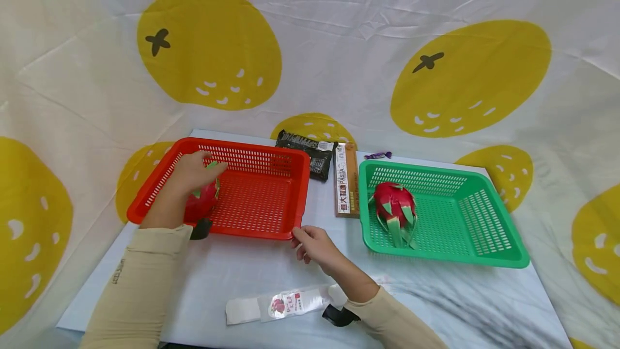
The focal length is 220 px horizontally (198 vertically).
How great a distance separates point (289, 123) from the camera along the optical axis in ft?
2.392

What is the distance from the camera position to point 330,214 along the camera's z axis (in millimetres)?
603

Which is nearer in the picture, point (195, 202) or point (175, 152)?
point (195, 202)

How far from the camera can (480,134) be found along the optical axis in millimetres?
664

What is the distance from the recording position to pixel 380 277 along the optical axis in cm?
50.9

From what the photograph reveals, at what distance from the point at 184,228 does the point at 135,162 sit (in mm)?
322

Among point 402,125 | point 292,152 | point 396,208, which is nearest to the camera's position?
point 396,208

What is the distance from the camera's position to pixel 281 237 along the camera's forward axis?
46.4 centimetres

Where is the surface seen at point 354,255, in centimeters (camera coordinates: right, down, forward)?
(10.4, 21.8, 53.6)

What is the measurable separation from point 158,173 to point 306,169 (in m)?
0.337

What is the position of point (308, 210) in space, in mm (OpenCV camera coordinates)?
(-7, 111, 609)

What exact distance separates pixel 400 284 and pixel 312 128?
534 mm

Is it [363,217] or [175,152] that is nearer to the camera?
[363,217]

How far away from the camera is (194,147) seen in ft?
1.931

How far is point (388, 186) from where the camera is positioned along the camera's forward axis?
1.869 ft

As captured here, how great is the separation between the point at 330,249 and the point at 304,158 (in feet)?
0.882

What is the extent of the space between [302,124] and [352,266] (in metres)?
0.506

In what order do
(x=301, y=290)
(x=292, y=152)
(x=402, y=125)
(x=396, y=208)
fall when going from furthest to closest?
(x=402, y=125), (x=292, y=152), (x=396, y=208), (x=301, y=290)

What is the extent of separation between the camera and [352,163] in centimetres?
68.5

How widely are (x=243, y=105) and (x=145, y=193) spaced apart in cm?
37.0

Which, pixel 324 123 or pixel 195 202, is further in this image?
pixel 324 123

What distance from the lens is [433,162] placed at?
76.3cm

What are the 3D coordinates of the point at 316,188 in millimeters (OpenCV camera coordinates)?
(15, 50, 655)
